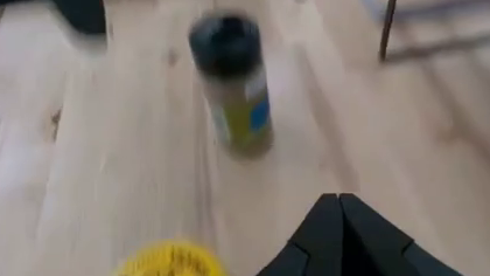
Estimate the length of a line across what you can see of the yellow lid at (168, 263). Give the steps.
Actual span: about 3.7 cm
Endpoints: (125, 263), (221, 263)
Span in pixels = 221 - 125 = 96 px
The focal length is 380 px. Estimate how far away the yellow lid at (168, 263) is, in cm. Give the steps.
Depth = focal length * actual span / span in pixels = 380 * 3.7 / 96 = 14.6 cm
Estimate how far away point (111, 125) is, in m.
0.335
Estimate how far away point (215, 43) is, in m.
0.227
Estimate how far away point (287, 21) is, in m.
0.422
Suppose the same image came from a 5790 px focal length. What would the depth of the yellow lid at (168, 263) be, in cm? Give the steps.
Depth = focal length * actual span / span in pixels = 5790 * 3.7 / 96 = 223.2 cm
